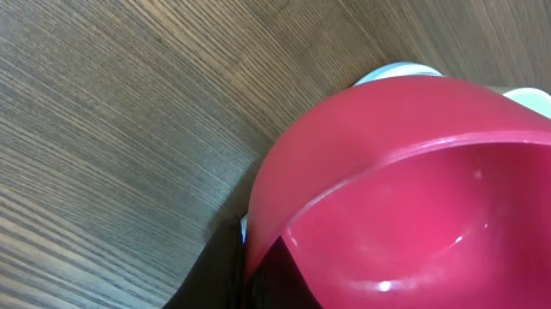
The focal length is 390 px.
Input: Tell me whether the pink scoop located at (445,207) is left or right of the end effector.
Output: Right.
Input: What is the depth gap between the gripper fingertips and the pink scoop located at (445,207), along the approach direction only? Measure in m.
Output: Approximately 0.023 m.
